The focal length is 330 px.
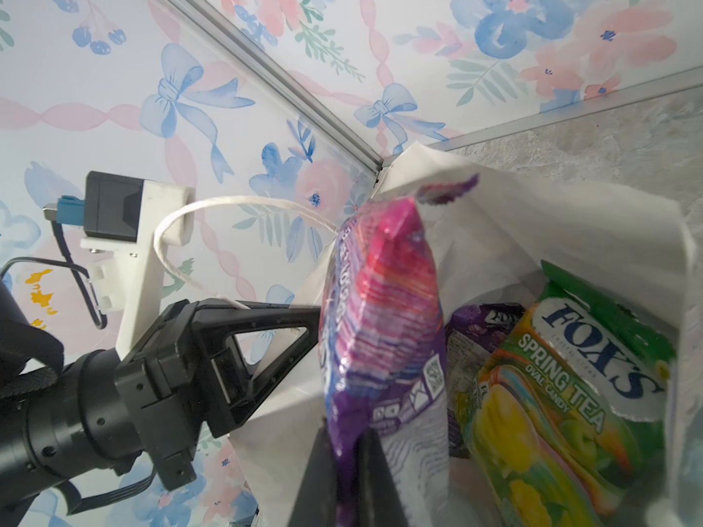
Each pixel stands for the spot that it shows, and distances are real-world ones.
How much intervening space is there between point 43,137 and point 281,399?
1.596 feet

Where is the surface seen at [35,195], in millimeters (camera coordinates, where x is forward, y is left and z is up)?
(432, 414, 85)

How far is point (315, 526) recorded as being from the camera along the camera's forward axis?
58 millimetres

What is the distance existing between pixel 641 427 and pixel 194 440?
22.4 cm

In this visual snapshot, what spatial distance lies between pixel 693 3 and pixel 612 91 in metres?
0.102

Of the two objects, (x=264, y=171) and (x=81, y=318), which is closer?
(x=81, y=318)

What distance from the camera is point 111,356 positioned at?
188 mm

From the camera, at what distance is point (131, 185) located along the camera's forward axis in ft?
0.548

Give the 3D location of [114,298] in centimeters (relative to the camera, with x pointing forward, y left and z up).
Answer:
(18.4, 13.1, -1.8)

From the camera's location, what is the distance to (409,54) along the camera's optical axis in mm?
474

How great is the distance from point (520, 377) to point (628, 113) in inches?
12.81

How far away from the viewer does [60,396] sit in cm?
17.1

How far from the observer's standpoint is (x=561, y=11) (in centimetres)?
35.1

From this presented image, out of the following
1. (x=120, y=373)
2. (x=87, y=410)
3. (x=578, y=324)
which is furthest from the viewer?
(x=578, y=324)

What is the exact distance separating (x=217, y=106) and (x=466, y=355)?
546 mm

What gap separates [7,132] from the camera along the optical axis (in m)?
0.415

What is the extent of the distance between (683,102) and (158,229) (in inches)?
18.58

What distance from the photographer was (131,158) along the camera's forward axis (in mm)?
498

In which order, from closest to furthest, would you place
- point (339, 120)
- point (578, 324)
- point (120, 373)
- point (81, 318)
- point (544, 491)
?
1. point (120, 373)
2. point (544, 491)
3. point (578, 324)
4. point (81, 318)
5. point (339, 120)

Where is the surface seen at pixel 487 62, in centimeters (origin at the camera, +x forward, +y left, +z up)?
(43.6, -18.0, 25.0)

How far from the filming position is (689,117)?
31.9 centimetres

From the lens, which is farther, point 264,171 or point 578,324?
point 264,171

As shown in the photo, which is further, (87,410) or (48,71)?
(48,71)
